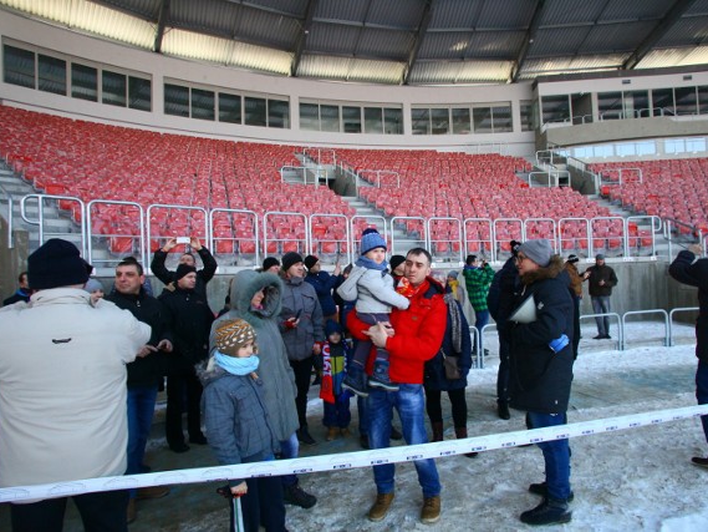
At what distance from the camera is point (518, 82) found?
2745cm

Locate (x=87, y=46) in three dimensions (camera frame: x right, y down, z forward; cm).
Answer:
(-1077, -887, 2028)

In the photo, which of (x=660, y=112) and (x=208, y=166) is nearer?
(x=208, y=166)

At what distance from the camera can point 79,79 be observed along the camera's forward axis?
66.7 ft

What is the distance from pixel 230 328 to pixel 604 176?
71.6 feet

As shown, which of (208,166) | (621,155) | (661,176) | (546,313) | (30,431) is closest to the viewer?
(30,431)

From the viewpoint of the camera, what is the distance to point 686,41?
27.0 meters

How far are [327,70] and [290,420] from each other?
2643 centimetres

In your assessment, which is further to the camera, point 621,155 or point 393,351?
point 621,155

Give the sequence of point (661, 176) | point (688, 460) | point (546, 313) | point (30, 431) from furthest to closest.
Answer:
point (661, 176)
point (688, 460)
point (546, 313)
point (30, 431)

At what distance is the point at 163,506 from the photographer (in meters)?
3.51

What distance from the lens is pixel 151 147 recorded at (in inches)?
697

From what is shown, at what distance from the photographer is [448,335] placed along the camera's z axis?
412 cm

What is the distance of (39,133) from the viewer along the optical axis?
1516 centimetres

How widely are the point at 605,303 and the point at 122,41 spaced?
22.6 m

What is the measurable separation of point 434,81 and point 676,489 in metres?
27.5

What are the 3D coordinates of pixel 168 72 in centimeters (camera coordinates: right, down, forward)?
(-827, -862, 2226)

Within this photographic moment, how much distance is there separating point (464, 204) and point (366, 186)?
12.8 feet

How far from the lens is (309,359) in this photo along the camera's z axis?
15.5 feet

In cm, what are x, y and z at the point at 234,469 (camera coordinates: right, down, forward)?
(-57, 97, 238)

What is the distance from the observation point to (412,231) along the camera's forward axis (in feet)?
38.9

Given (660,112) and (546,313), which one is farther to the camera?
(660,112)

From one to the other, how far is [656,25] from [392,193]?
69.2 ft
